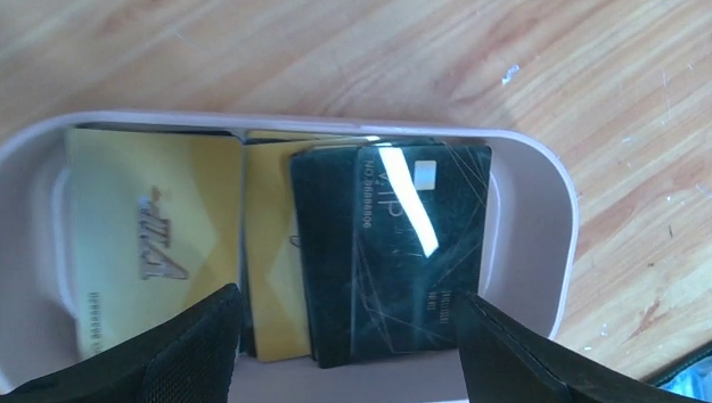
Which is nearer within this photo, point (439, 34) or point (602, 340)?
point (439, 34)

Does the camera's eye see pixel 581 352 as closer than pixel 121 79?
No

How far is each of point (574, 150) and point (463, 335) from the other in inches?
4.75

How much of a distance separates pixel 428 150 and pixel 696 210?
0.504ft

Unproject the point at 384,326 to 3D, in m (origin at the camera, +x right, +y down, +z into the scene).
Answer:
(0.011, 0.050, 0.195)

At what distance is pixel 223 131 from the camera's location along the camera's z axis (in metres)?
0.17

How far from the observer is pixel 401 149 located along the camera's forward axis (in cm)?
18.0

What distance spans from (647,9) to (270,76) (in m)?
0.16

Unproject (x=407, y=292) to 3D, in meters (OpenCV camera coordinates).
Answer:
(0.020, 0.036, 0.194)

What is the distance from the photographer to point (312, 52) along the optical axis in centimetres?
18.2

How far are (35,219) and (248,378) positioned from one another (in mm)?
94

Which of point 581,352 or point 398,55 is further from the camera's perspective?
point 581,352

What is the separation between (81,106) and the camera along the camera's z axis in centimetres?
16.8

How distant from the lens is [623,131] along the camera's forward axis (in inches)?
8.70

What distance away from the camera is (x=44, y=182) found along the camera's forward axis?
6.43 inches

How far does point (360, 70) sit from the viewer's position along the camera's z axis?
18.8cm

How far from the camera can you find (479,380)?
11.7 cm
